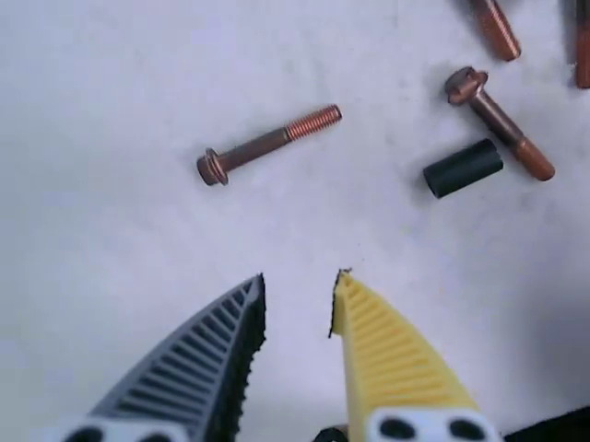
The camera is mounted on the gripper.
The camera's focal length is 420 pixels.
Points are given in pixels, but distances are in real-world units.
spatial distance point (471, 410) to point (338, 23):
7 inches
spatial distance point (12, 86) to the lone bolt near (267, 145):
6 inches
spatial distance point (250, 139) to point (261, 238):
2 inches
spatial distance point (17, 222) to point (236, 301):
8 inches
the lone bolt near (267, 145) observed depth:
9 inches
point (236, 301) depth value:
5 inches
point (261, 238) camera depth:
9 inches
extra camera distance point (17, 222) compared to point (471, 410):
6 inches
